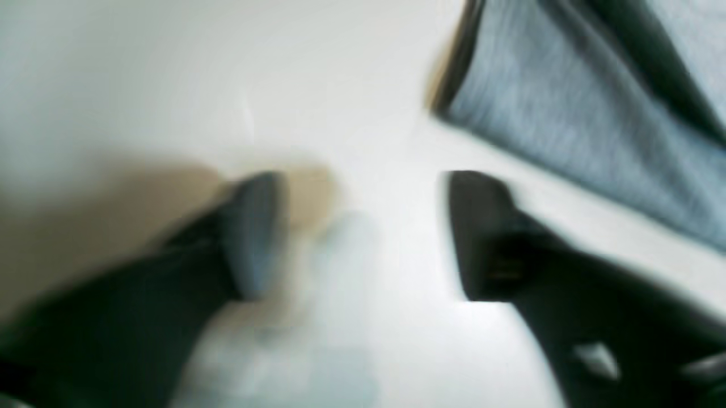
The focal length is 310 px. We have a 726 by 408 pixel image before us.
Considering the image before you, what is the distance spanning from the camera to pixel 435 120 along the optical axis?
0.173m

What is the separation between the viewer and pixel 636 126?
0.199 meters

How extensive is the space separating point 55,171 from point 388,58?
0.547 ft

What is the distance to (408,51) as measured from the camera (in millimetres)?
174

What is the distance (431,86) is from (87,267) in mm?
189

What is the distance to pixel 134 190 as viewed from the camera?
14.0 centimetres

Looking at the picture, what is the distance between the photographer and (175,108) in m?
0.146

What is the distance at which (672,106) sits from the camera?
0.696 ft

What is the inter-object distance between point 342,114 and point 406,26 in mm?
66

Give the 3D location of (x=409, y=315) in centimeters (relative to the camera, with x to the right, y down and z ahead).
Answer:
(2.1, 5.6, 15.9)

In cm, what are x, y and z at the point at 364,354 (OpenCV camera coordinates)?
(-0.2, 7.3, 15.2)

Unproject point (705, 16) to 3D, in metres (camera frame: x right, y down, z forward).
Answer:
(0.277, -0.157, 0.245)

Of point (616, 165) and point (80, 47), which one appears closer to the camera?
point (80, 47)

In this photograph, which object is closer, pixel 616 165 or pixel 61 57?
pixel 61 57

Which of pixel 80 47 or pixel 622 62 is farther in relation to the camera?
pixel 622 62

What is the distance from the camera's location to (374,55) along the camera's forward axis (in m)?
0.169

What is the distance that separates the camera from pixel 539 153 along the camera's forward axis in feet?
0.604

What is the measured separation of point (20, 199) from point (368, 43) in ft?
0.579

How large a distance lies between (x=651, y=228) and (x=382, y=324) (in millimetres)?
189

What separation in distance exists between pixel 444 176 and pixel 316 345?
0.359 feet

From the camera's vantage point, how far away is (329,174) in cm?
15.9
